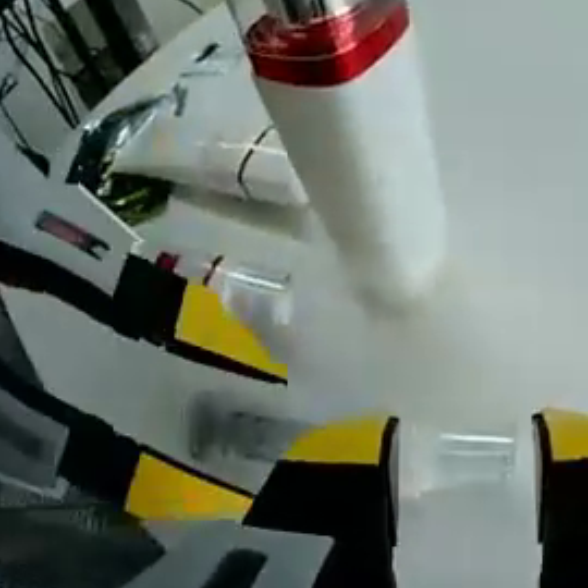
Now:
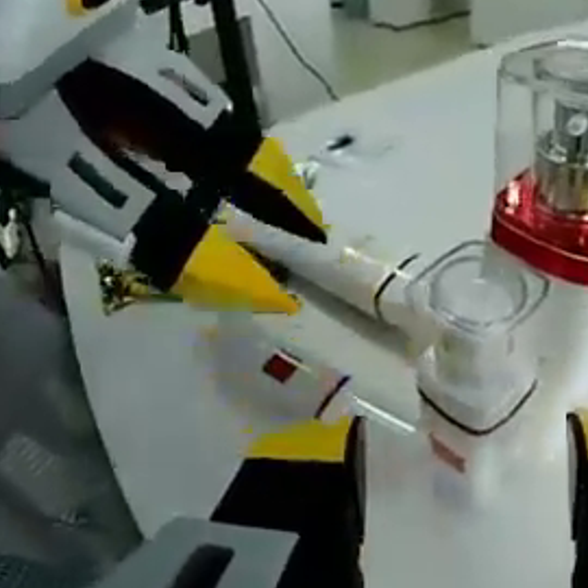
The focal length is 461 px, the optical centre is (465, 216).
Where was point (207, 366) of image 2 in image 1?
hidden
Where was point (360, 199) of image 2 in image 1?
[225, 97]
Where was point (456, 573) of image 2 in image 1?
hidden
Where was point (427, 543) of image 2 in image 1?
[328, 407]
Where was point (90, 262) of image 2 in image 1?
hidden
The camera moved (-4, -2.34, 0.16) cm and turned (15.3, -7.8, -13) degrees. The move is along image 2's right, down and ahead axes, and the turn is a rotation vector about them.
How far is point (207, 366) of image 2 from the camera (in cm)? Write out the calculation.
Match in image 1: hidden, so can't triangulate
Depth: about 21.9 cm
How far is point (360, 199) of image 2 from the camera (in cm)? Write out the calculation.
Match in image 1: (225, 97)
Lens distortion: too large to triangulate
Depth: about 34.6 cm
